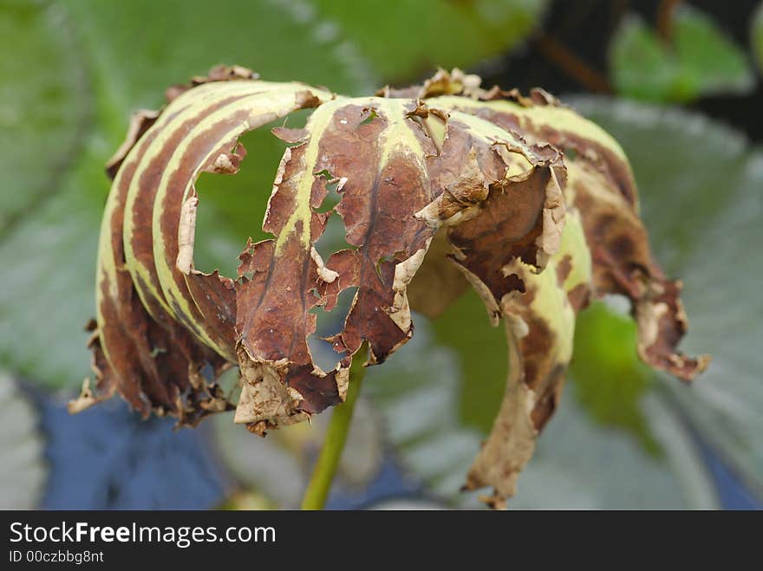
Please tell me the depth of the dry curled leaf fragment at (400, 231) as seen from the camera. 0.408 meters.
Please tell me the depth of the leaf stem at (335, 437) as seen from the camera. 0.470 meters.
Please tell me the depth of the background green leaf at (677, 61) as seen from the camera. 0.769 meters.
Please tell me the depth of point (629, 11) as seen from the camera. 0.811 meters.
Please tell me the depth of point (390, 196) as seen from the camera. 0.412 meters.
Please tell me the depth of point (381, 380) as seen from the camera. 0.686 meters.
